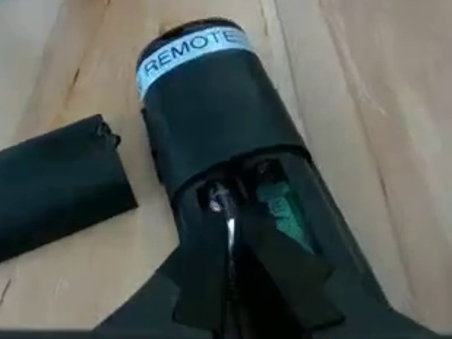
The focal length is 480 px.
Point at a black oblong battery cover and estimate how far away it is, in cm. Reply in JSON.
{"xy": [41, 189], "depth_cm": 14.5}
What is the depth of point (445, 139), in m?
0.15
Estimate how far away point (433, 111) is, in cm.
15.7
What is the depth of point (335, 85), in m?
0.17
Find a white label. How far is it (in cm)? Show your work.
Pixel: (220, 38)
Endpoints: (136, 77), (243, 33)
Size in the image = sqrt((243 - 136)^2 + (77 - 33)^2) = 116 px
True size: about 4.0 cm
Distance from the camera = focal length * true size / size in the image = 480 * 4.0 / 116 = 16.6 cm
